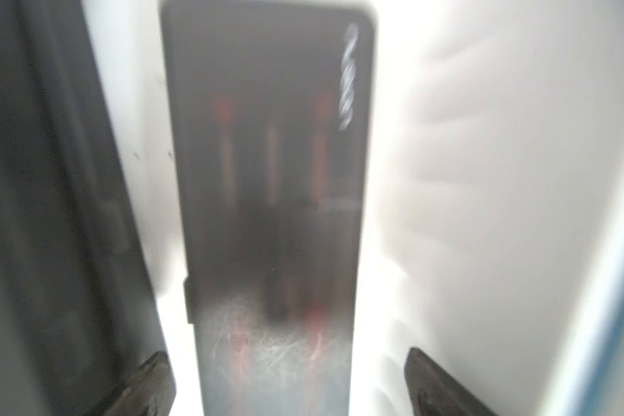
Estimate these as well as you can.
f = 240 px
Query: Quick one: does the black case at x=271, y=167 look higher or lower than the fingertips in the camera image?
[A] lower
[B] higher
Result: B
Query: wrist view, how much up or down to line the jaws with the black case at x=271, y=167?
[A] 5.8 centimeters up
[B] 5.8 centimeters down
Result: A
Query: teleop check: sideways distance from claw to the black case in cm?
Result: 0.9 centimeters to the left.
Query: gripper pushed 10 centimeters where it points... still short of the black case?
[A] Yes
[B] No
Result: B
